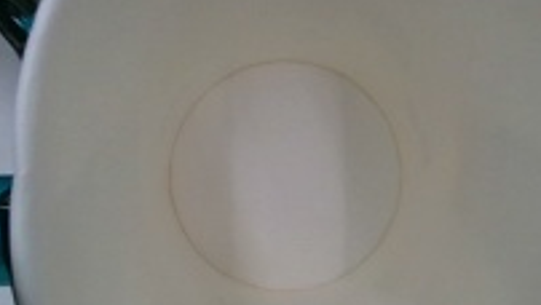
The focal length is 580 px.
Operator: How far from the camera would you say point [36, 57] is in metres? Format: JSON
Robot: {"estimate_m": 0.066}
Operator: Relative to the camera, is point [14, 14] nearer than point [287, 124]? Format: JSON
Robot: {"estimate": false}
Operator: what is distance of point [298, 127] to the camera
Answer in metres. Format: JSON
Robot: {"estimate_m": 0.120}
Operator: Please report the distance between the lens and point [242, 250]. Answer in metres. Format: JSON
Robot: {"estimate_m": 0.117}
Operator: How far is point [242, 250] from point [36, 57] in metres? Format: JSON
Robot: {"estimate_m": 0.063}
